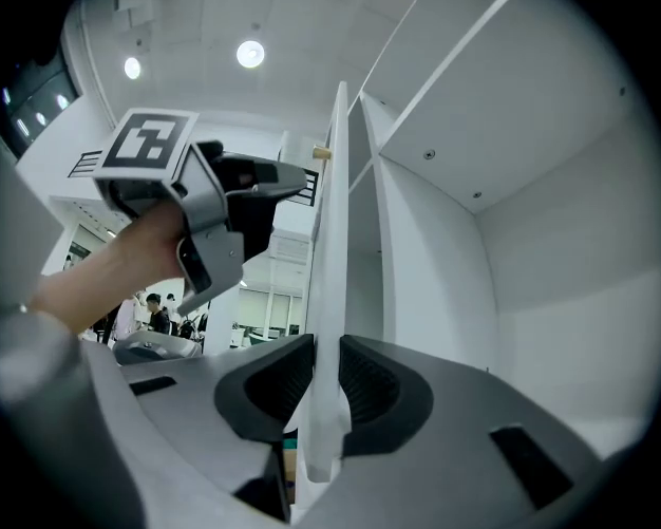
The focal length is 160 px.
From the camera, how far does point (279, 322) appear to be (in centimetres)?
579.1

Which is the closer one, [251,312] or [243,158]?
[243,158]

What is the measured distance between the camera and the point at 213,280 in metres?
0.10

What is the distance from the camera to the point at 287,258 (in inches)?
114.42

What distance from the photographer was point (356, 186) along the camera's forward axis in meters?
0.23

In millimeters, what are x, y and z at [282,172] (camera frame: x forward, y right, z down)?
(143, -48, -92)

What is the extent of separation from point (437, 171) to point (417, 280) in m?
0.17

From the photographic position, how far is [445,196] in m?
0.20

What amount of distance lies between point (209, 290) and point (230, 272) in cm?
2.1

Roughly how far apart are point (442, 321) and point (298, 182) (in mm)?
203

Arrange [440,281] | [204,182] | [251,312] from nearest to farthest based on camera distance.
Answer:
[204,182] → [440,281] → [251,312]

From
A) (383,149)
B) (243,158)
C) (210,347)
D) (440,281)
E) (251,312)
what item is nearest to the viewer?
(243,158)

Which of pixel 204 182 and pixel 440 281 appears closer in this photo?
pixel 204 182

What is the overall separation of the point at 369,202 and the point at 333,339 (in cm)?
23.5

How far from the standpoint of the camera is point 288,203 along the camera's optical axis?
199.3cm

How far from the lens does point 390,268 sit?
128 millimetres

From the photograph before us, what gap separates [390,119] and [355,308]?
43.7cm

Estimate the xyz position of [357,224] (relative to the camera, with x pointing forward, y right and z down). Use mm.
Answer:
(333, 58, -86)

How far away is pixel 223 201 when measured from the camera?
0.304 ft

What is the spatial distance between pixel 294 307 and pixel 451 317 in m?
6.46

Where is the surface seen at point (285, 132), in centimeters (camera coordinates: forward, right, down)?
(278.4, -96.3, -285.4)

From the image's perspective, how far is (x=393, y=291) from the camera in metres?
0.12

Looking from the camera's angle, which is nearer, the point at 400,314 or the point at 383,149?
the point at 400,314
